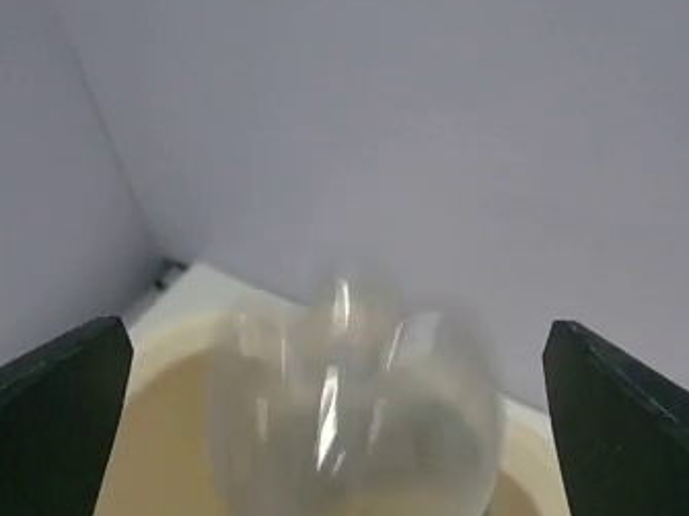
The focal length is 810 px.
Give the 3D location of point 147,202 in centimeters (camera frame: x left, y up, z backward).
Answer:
(17.4, 4.9, -71.5)

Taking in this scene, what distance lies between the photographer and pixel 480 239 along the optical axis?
0.488 m

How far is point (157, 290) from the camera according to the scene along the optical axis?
29.60 inches

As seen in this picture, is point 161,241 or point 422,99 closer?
point 422,99

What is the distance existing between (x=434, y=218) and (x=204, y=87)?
184 mm

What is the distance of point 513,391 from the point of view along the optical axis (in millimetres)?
580

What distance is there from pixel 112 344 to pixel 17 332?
0.568m

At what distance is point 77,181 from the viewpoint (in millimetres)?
667

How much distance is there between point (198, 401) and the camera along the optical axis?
341 mm

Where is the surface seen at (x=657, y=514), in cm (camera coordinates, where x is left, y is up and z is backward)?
(-3.6, -3.0, -9.3)

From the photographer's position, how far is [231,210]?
0.642 m

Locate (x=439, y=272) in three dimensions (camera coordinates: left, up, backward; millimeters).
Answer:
(-63, -9, -536)

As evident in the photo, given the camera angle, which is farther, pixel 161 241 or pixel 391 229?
pixel 161 241

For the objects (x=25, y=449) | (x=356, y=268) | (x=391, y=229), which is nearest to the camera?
(x=25, y=449)

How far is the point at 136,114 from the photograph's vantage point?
62.7 centimetres

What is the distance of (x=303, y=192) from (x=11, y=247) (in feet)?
0.803

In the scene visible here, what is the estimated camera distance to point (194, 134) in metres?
0.599

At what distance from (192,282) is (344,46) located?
0.336 meters

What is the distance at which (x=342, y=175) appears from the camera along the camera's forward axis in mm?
525

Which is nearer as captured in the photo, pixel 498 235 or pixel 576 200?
pixel 576 200

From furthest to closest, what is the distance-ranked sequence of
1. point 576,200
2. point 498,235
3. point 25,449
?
point 498,235 → point 576,200 → point 25,449

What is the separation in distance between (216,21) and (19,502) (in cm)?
42.7

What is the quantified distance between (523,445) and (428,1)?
22.5cm
